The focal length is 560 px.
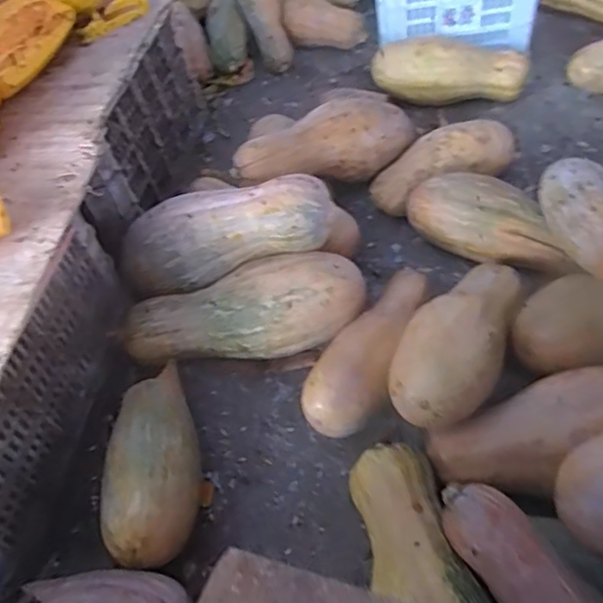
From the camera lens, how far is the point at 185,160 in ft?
3.99

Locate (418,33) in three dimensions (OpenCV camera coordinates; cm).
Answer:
(26.3, -60.1, 126.5)

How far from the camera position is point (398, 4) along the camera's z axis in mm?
1225

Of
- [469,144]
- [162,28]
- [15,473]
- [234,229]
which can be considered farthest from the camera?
[162,28]

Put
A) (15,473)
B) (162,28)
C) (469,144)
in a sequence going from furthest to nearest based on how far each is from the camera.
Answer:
(162,28) > (469,144) > (15,473)

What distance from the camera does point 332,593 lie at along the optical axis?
1.264ft

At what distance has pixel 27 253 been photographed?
2.423 feet

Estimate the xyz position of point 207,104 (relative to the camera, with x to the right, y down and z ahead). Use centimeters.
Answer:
(-22.9, -48.1, 137.3)

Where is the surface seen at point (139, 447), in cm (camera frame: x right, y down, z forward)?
(-20.7, 18.6, 71.9)

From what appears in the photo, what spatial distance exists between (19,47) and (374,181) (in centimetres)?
66.7

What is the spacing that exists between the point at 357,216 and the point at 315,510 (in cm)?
58.1

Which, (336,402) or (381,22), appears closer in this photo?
(336,402)

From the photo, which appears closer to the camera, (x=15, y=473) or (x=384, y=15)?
(x=15, y=473)

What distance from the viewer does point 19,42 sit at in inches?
39.09

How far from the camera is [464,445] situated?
69.8 cm

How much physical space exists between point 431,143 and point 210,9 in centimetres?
79.8

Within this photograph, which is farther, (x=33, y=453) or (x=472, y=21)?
(x=472, y=21)

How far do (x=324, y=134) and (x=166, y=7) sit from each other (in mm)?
439

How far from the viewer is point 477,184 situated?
919 millimetres

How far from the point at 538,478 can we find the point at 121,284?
69.8 centimetres

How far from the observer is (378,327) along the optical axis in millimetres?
784

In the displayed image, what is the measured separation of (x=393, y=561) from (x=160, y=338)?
1.529 ft

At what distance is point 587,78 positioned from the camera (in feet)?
3.83
